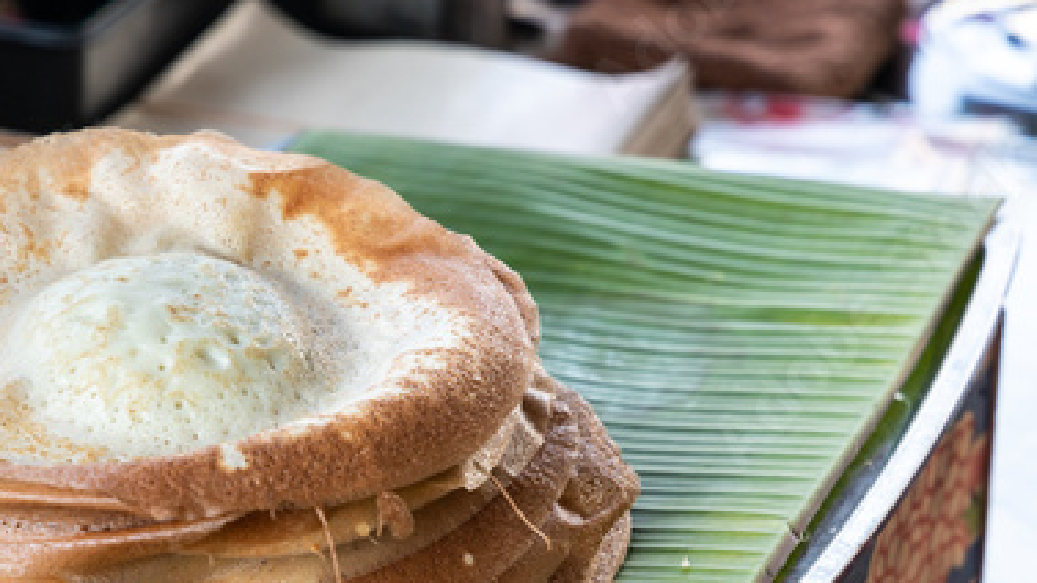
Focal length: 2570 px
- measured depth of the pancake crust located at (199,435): 0.56 m
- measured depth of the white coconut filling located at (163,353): 0.57 m
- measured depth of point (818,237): 0.78 m
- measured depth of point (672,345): 0.73 m
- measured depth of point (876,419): 0.68 m
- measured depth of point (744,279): 0.76 m
